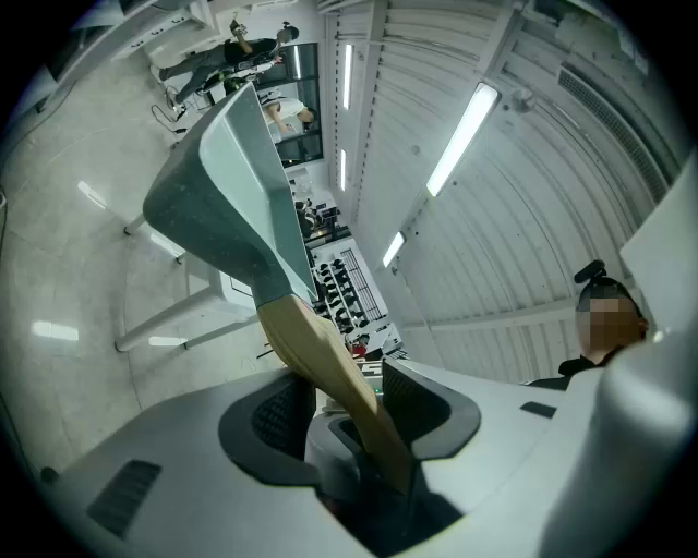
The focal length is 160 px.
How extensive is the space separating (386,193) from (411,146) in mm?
1313

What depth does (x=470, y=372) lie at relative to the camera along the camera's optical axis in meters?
2.794

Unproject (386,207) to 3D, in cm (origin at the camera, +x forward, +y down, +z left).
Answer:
(358.6, -171.4, -84.5)

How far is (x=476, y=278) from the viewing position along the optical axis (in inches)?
81.59

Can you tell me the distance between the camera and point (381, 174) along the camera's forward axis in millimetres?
3135

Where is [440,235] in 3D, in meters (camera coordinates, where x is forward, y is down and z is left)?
(2.450, -0.744, -1.466)

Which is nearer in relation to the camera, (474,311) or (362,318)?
(474,311)

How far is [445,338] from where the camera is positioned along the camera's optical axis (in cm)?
337.4

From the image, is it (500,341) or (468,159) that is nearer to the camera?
(468,159)

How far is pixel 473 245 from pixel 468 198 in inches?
24.59

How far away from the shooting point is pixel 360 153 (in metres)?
3.296

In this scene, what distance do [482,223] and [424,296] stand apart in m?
2.336

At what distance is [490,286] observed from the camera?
186.5 cm

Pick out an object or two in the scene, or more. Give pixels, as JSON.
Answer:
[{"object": "handle", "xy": [326, 359]}, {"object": "pan", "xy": [224, 207]}]

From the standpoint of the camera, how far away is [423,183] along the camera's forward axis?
81.56 inches

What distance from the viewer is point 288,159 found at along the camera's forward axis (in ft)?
14.101

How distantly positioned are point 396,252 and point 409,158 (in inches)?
67.99

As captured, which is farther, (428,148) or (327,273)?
(327,273)
